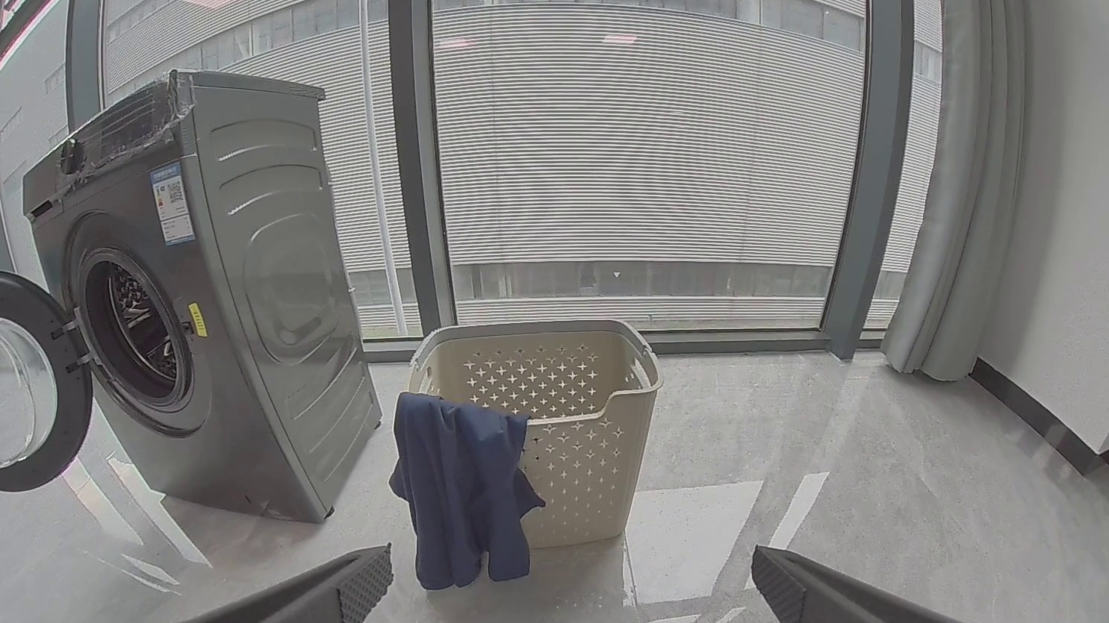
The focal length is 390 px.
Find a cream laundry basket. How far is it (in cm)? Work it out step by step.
Location: (583, 378)
Opposite edges: (531, 323), (543, 547)
Apparent span = sqrt((543 - 531)**2 + (547 - 323)**2) = 224 px
Physical span ~ 41.6 cm
Distance = focal length * physical span / apparent span = 390 * 41.6 / 224 = 72.4 cm
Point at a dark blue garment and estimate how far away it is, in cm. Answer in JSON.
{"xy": [458, 474], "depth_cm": 50.8}
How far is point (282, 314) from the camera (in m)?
0.600
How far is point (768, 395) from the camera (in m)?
1.119
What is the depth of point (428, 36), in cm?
87.4
